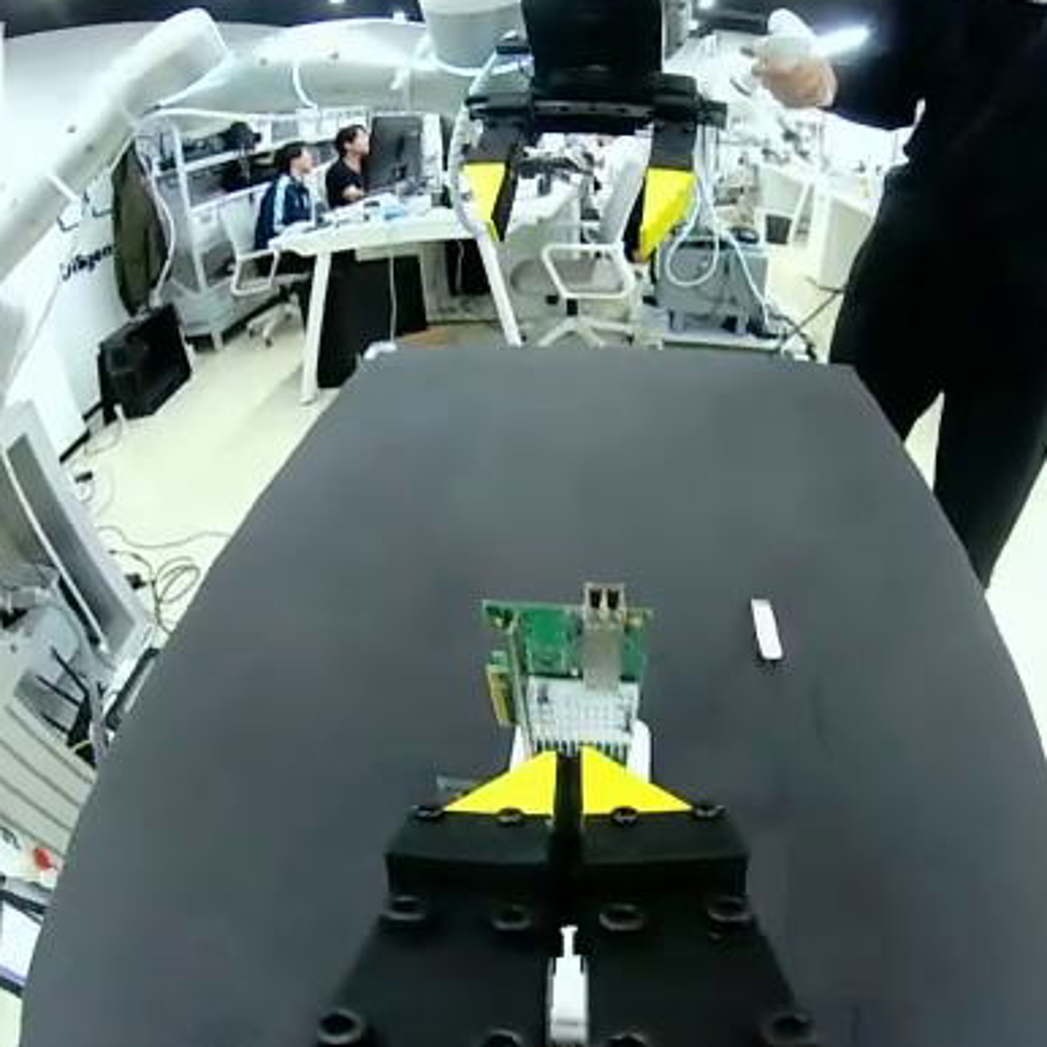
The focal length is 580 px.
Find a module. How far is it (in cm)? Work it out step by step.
Position in the image: (570, 660)
Endpoints: (489, 661), (643, 675)
Size in the image = sqrt((643 - 489)^2 + (675 - 661)^2) = 155 px
Actual size ≈ 6.5 cm
Distance = focal length * actual size / size in the image = 580 * 6.5 / 155 = 24.3 cm
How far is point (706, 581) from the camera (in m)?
0.422
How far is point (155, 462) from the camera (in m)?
2.002
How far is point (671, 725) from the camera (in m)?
0.336
